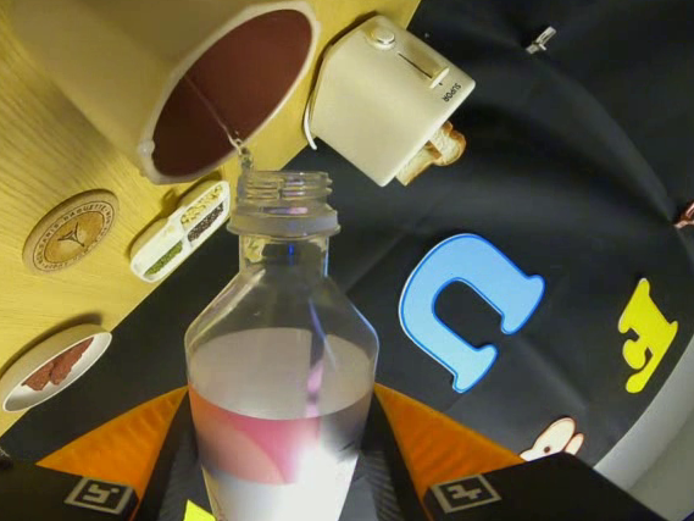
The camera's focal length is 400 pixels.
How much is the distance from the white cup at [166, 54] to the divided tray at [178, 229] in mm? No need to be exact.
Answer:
approx. 340 millimetres
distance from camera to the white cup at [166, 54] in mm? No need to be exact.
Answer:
approx. 66 millimetres
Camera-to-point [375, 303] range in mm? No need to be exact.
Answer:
approx. 736 millimetres
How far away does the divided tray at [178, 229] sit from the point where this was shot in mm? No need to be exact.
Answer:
approx. 378 millimetres
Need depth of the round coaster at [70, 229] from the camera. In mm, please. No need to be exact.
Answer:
approx. 224 millimetres
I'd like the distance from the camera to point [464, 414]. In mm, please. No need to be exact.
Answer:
approx. 749 millimetres
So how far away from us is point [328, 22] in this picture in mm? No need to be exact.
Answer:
approx. 332 millimetres
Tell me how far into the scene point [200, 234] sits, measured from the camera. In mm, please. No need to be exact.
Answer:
approx. 453 millimetres
